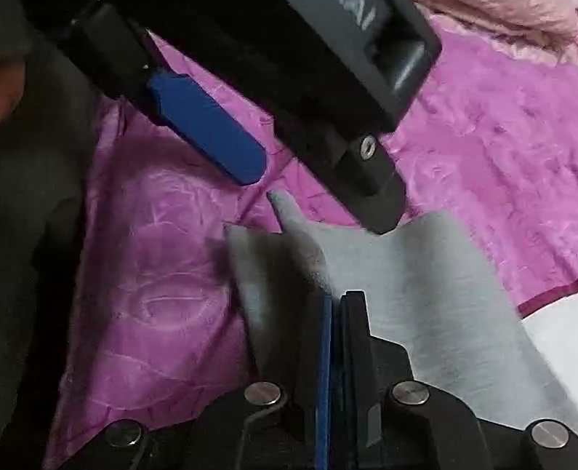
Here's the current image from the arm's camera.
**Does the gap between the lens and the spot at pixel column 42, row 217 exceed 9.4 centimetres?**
yes

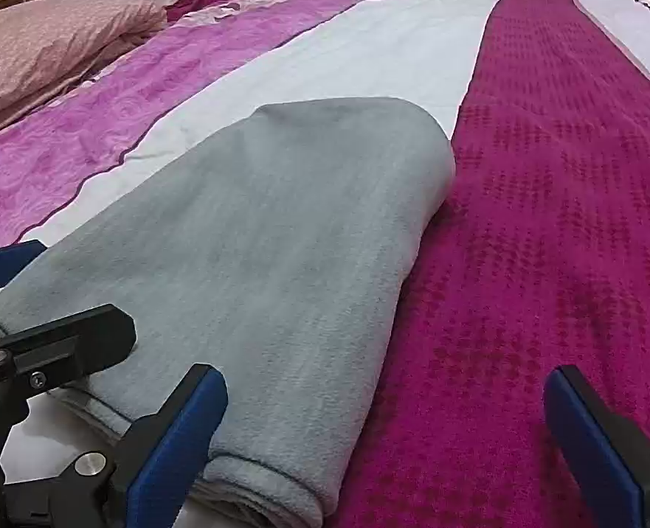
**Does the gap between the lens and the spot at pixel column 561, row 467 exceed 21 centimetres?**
no

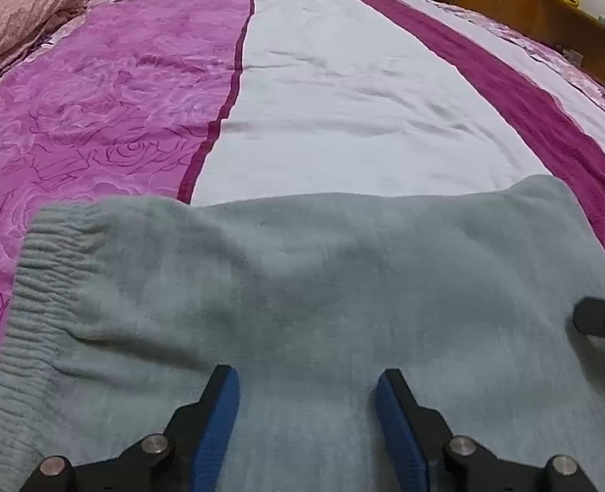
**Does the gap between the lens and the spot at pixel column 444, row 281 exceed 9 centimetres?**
yes

